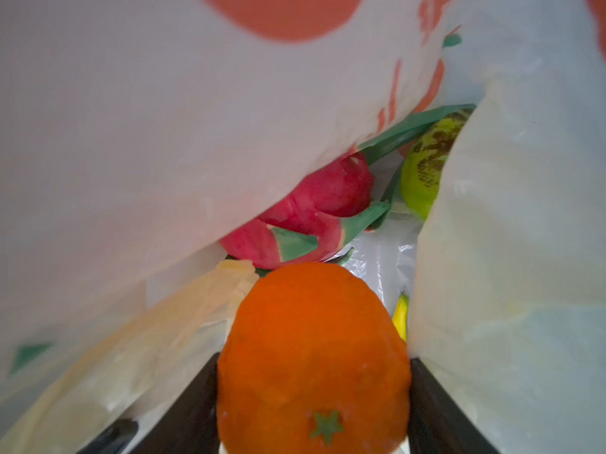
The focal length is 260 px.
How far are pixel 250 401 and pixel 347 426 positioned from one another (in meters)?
0.026

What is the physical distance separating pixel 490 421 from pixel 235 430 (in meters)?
0.194

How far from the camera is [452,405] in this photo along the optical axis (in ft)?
0.219

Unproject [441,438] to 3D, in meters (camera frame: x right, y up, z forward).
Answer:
(0.035, -0.050, 0.064)

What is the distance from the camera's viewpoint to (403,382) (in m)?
0.074

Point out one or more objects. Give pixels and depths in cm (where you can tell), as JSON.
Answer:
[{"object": "bumpy green fruit", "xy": [426, 169], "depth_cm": 14.8}, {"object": "pink-red dragon fruit", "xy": [313, 212]}]

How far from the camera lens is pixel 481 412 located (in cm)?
17.2

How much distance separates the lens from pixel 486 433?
0.173 metres

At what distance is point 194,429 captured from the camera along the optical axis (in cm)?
7.1

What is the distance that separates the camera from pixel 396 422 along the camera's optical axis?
7.4 centimetres

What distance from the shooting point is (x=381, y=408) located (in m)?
0.071

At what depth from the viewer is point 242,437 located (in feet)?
0.220

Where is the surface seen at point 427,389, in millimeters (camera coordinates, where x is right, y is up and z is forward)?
(36, -44, 73)
